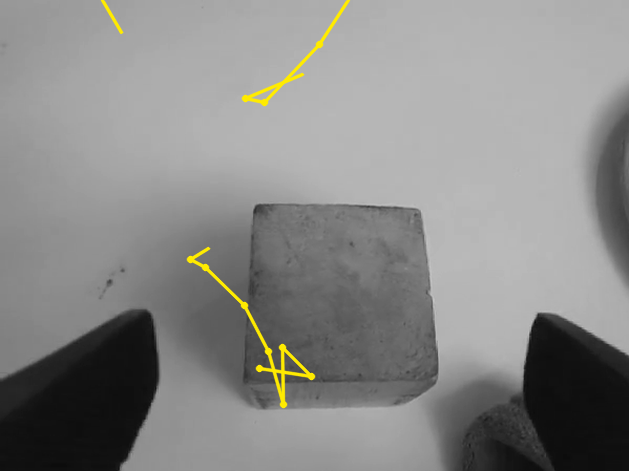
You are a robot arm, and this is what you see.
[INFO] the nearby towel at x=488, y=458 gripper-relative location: Right by 7.3 cm, down by 11.6 cm and forward by 9.6 cm.
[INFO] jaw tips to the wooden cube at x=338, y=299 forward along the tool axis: 9.4 cm.
